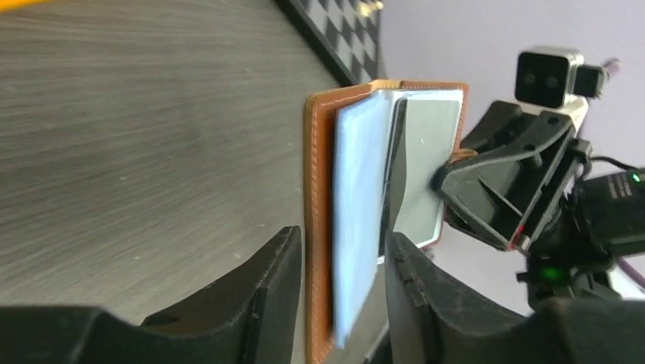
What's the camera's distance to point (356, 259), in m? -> ~0.175m
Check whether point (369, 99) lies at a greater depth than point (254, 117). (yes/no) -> no
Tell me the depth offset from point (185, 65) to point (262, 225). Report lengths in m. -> ~0.060m
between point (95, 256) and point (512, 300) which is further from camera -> point (512, 300)
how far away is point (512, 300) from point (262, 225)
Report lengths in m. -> ~0.627m
